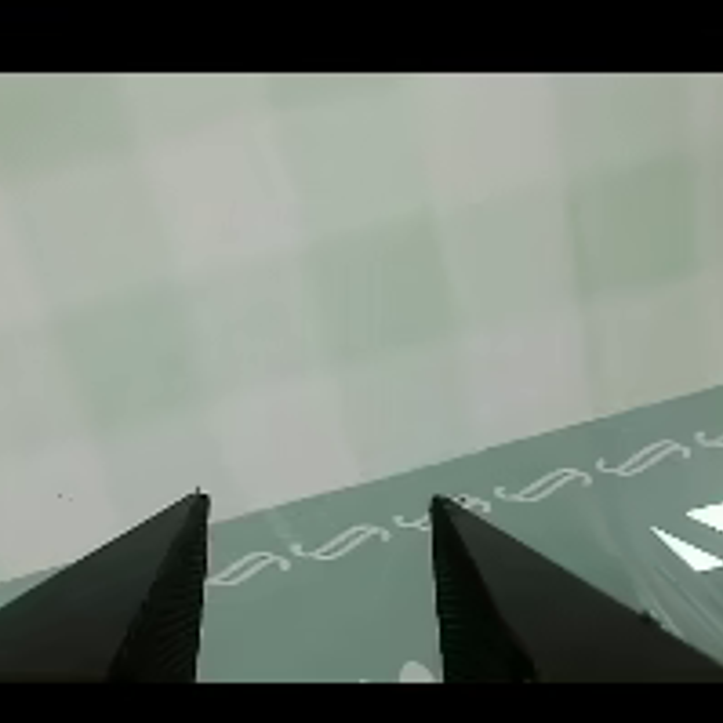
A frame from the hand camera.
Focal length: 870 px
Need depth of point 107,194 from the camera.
Point 107,194 sits about 24.1 cm away.

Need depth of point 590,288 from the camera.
Point 590,288 sits about 27.1 cm away.

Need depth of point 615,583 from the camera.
Point 615,583 sits about 30.4 cm away.

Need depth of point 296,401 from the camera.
Point 296,401 sits about 26.7 cm away.

